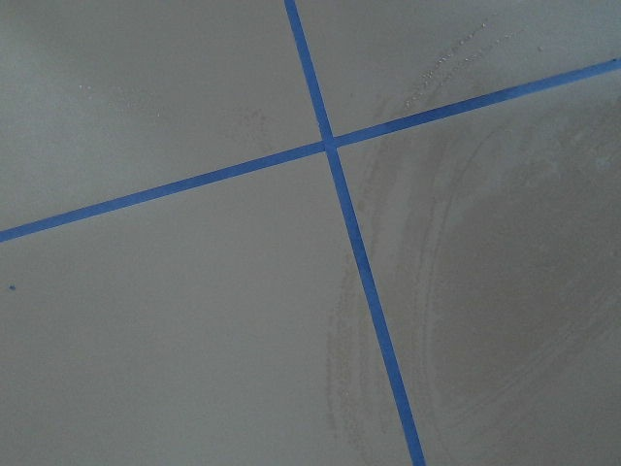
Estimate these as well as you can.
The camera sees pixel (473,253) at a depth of 0.389 meters.
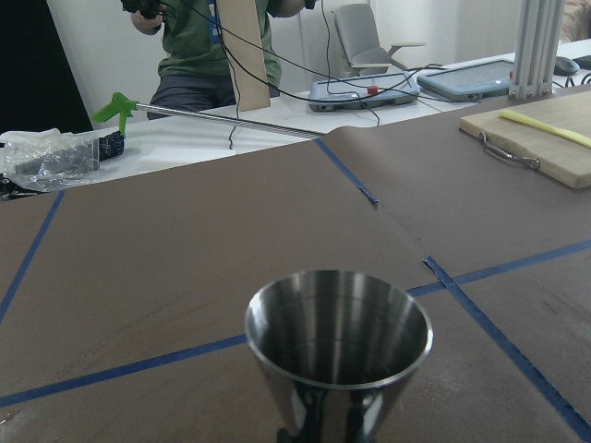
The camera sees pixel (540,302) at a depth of 0.342 meters.
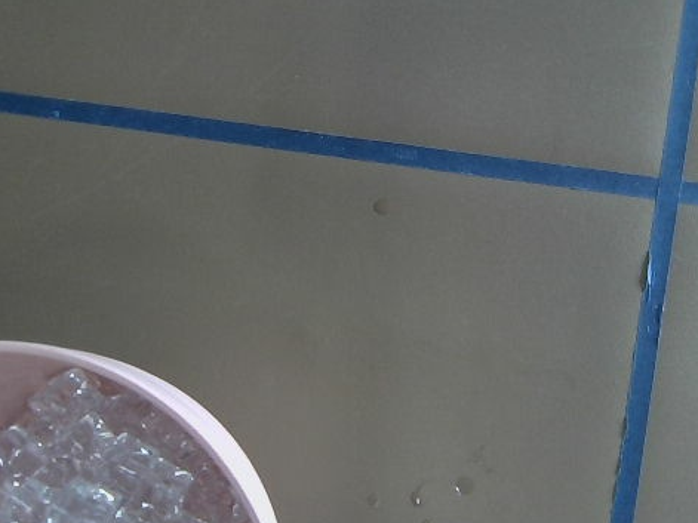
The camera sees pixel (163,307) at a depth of 0.329 meters.
